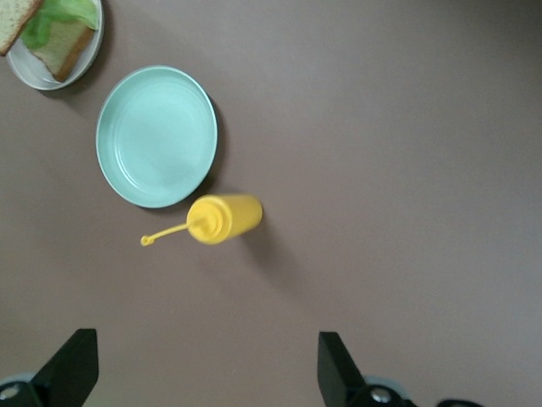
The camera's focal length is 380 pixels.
side shift to align with the green plate at pixel (x=157, y=125):
Left: 101 mm
wrist cam up-down from the tool axis to the green plate at pixel (x=157, y=125):
Up: 127 mm
fingertip approach offset of the green plate at pixel (x=157, y=125):
406 mm
